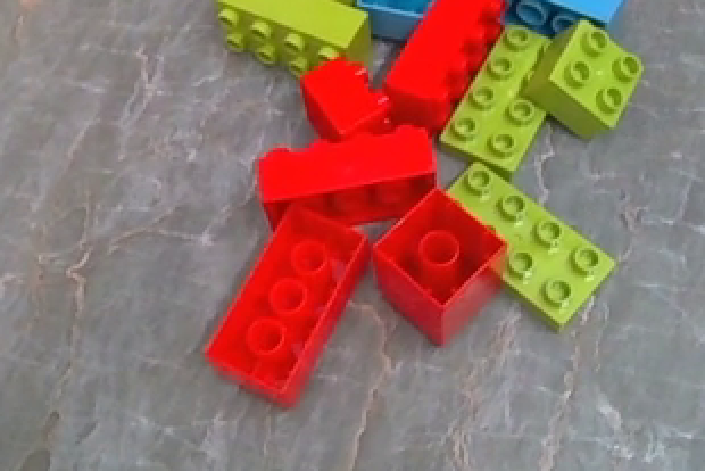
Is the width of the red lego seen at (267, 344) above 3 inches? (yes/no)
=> no
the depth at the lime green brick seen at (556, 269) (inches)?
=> 12.5 inches
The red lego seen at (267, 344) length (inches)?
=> 2.6 inches
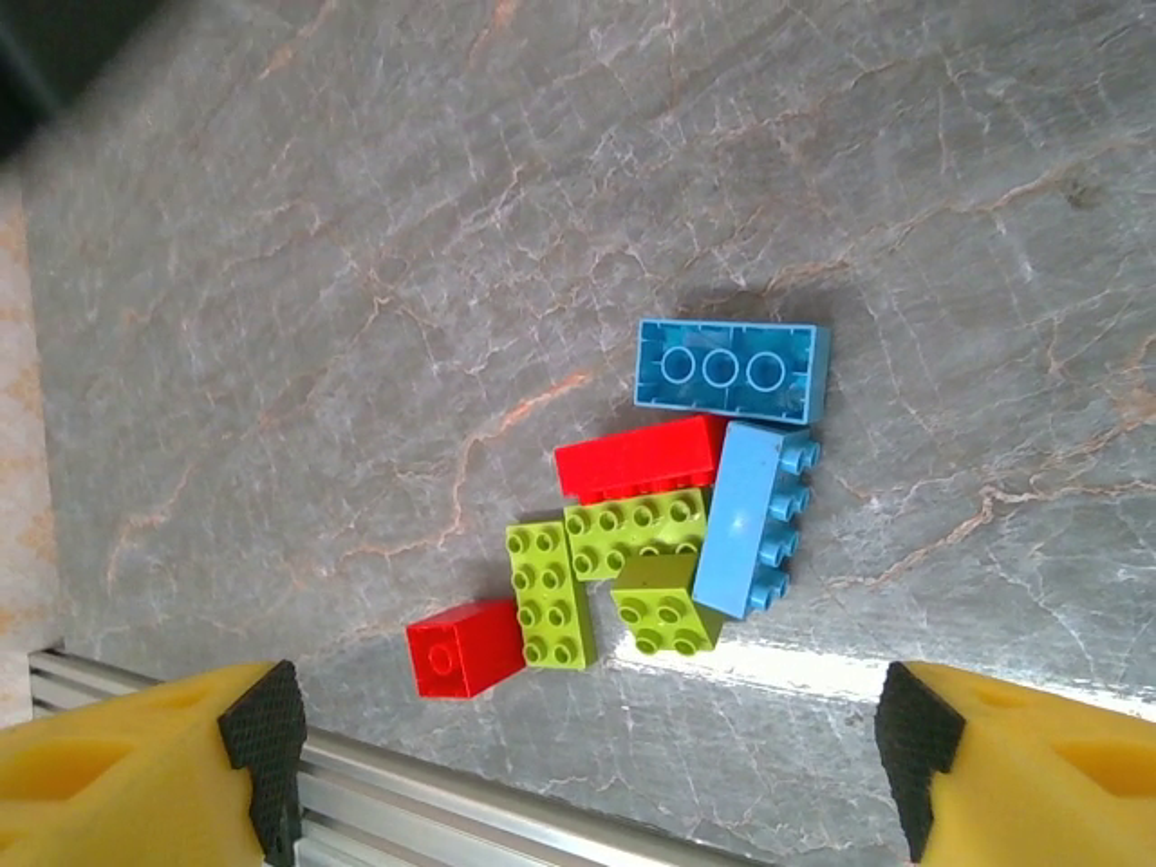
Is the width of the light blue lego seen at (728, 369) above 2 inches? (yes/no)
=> no
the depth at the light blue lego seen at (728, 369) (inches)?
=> 9.6 inches
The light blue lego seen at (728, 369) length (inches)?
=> 2.6 inches
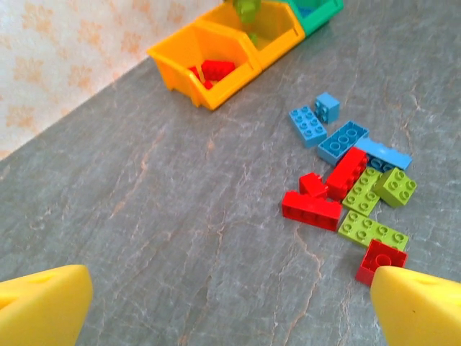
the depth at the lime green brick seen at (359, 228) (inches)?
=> 12.3 inches
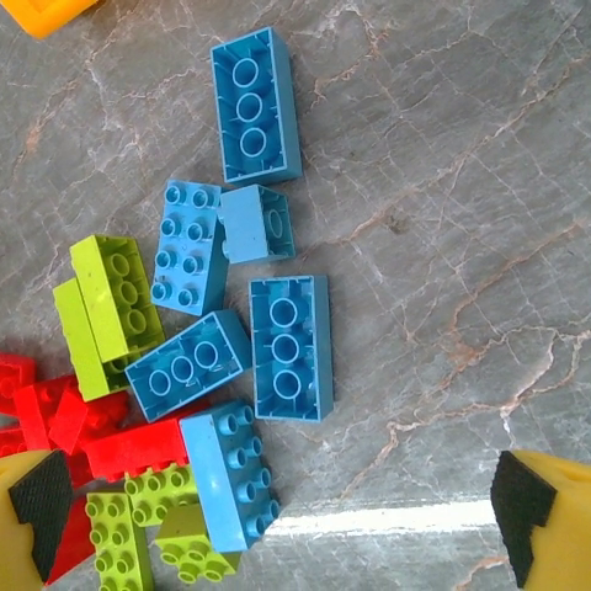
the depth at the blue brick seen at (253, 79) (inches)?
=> 8.8 inches
